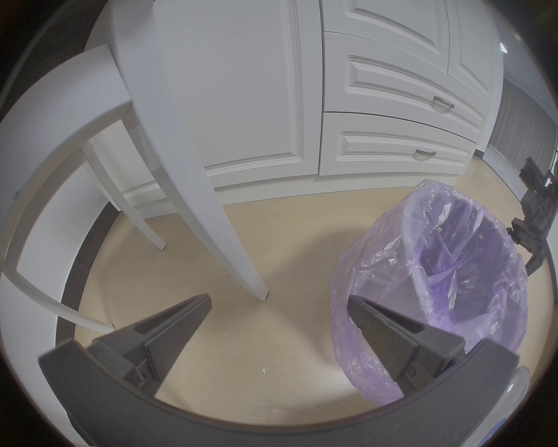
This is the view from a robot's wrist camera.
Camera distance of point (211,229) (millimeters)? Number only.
115
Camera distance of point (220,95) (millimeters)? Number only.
246
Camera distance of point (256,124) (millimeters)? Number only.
308
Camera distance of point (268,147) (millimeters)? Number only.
356
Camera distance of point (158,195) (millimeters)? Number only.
426
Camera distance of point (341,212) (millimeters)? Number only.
443
